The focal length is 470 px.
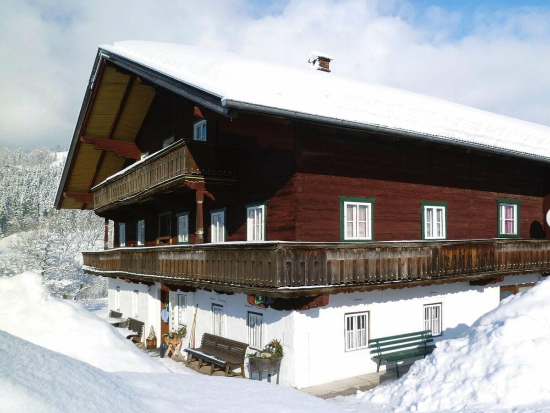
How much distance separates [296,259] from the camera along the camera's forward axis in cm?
1150

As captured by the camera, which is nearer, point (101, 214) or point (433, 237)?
point (433, 237)

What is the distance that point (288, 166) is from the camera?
14.0 m

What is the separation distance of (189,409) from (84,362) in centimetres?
70

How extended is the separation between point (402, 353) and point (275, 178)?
654 cm

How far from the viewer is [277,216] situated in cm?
1445

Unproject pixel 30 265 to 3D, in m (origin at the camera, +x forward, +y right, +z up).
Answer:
(49.47, -25.87, -6.17)

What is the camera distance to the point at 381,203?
15.7m

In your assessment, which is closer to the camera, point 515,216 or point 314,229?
point 314,229

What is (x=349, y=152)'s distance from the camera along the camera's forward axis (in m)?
15.0

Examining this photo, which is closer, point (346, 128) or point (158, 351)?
point (346, 128)

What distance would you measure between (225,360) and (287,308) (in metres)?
2.98

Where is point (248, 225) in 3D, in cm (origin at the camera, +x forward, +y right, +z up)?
(1591, -90, -65)

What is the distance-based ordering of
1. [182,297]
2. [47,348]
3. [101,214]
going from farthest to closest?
[101,214] → [182,297] → [47,348]

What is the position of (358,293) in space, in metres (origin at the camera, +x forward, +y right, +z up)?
(13.85, 2.46, -2.55)

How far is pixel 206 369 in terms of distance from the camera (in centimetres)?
1566

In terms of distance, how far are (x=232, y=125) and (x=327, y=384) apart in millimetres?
8075

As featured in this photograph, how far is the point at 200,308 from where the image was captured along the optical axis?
17594mm

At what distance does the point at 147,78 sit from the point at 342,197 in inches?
311

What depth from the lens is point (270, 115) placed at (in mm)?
12016

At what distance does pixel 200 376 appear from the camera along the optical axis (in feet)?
11.8

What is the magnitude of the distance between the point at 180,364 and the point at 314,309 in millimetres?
6230

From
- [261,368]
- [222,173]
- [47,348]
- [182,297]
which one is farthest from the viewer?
[182,297]
